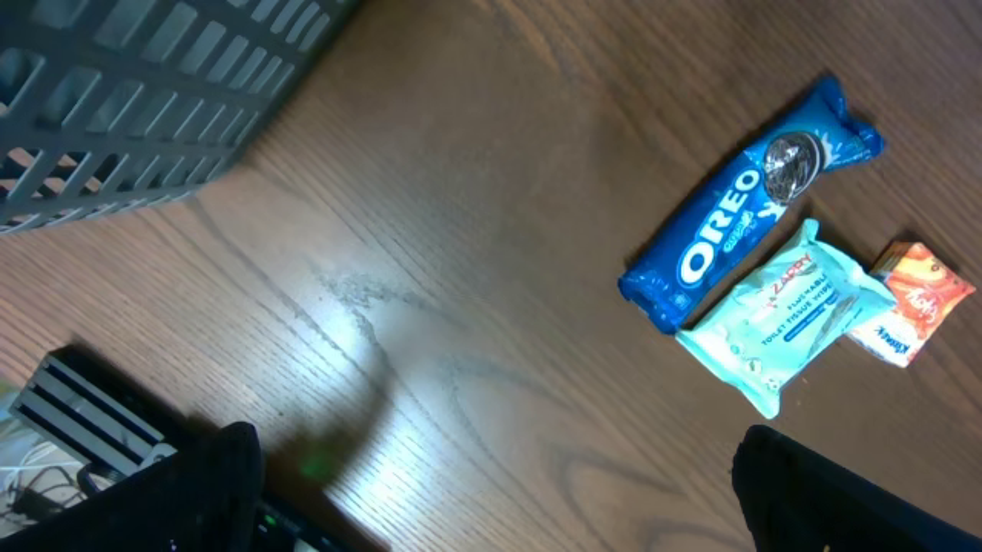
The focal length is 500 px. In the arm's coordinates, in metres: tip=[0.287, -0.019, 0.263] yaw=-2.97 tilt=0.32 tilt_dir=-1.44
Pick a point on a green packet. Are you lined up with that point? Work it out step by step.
Green packet: at (809, 296)
Where the gripper would land: (488, 272)
Gap right in the image ≈ 0.209 m
Gap up in the image ≈ -0.008 m
Image right, in the arm's axes = (cos(yaw), sin(yaw)) = (cos(-2.97), sin(-2.97)) = (-0.985, -0.171)
Image up, in the arm's axes = (-sin(yaw), cos(yaw)) = (0.171, -0.985)
Move = gap right × image right + gap up × image up = 0.209 × (-0.985, -0.171) + (-0.008) × (0.171, -0.985) = (-0.207, -0.028) m
New position = tip + move = (0.287, -0.019) + (-0.207, -0.028) = (0.080, -0.047) m
Distance to move = √((-0.207)² + (-0.028)²) = 0.209 m
Lined up (within 0.02 m)? 0.209 ≥ 0.02, so no
